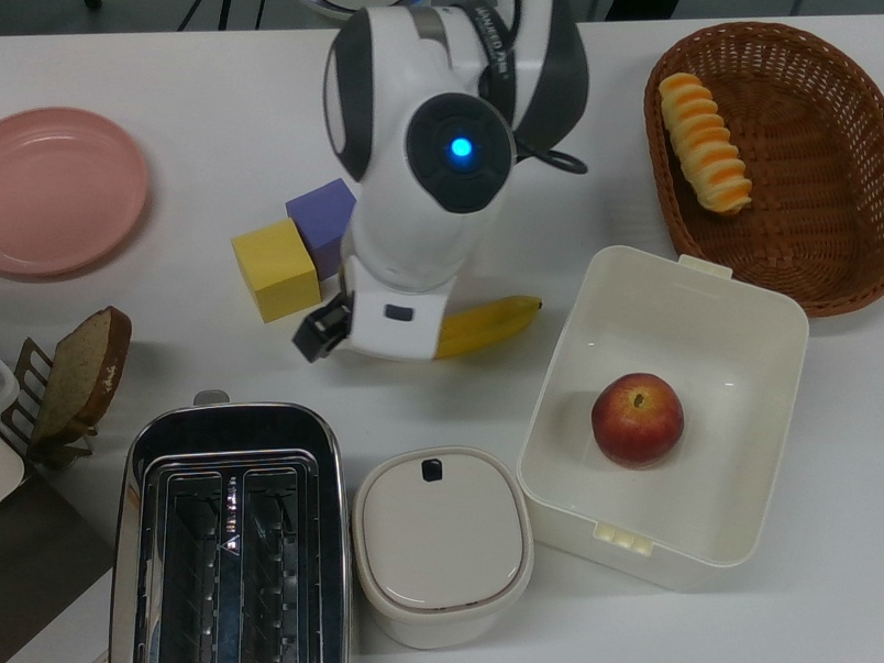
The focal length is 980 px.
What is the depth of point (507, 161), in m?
0.597
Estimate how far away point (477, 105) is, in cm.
59.2
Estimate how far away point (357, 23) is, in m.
0.637
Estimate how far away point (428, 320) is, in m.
0.711
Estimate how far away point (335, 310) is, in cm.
80.3
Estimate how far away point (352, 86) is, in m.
0.628
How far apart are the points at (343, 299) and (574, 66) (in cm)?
25.7
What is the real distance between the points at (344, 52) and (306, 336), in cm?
25.5
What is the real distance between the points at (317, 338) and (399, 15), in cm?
26.8
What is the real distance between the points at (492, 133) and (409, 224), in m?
0.074
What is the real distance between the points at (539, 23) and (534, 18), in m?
0.005
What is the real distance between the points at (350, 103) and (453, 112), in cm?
8.1
